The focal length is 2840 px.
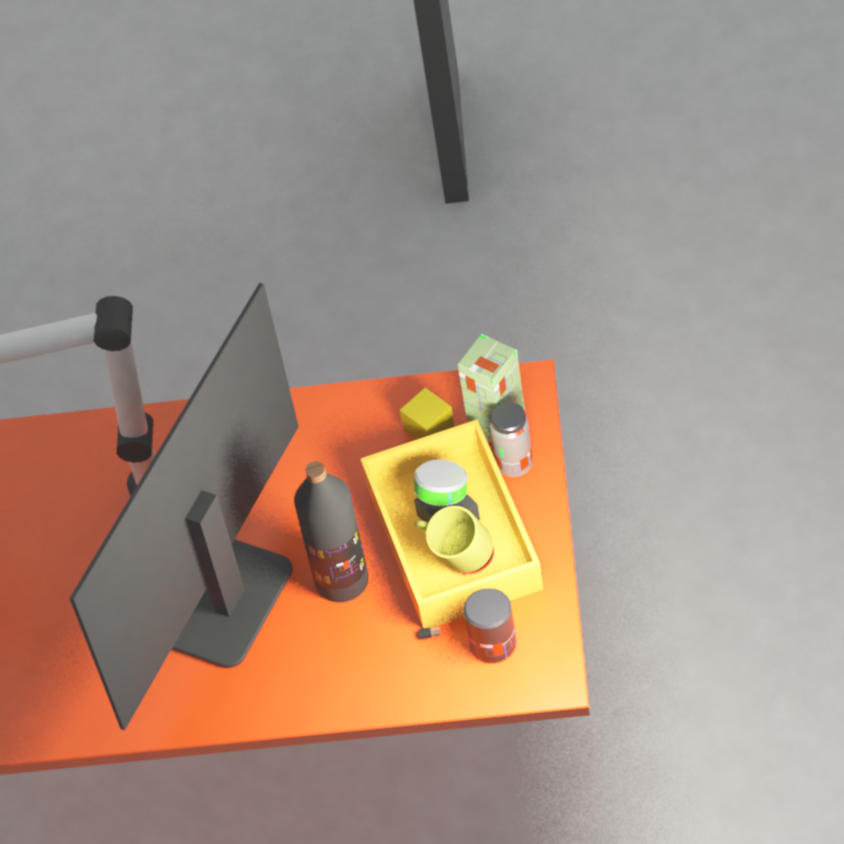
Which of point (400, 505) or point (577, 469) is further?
point (577, 469)

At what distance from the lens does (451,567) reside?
14.809 feet

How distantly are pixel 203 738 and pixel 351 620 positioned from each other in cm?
30.2

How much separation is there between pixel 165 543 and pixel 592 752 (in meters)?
1.158

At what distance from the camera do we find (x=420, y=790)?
5.098 meters

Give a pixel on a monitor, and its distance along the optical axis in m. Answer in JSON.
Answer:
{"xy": [193, 527], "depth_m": 4.323}

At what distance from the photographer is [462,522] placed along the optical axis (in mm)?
4523

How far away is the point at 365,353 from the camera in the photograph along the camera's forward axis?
5691 millimetres

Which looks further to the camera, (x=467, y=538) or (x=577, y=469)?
(x=577, y=469)

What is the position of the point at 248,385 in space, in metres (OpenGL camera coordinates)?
(-0.268, 0.057, -4.390)

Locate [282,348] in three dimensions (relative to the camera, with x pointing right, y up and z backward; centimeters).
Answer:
(-28.1, 14.7, -572.0)

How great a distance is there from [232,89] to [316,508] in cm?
202.8

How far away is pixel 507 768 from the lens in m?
5.104

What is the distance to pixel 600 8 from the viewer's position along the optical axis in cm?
617.6

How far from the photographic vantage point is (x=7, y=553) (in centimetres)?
465.2

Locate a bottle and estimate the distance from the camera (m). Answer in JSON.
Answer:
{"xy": [331, 535], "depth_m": 4.370}

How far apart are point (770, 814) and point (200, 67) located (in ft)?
7.186

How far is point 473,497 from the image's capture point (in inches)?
181.59

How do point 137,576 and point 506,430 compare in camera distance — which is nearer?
point 137,576
